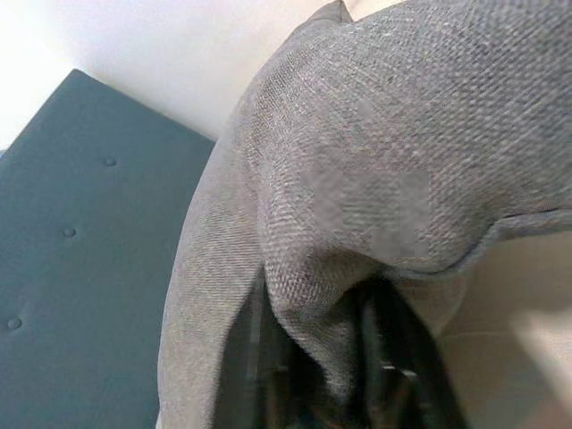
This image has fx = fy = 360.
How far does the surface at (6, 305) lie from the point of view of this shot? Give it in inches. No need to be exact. Maybe 27 in.
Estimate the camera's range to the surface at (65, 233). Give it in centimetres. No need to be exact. It's 77 cm away.
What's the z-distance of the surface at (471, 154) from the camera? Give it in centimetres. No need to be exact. Close to 6 cm.
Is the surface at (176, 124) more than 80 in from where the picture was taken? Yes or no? no
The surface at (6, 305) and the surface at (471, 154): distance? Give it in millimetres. Estimated: 853 mm.
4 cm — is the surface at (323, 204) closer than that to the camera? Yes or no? no
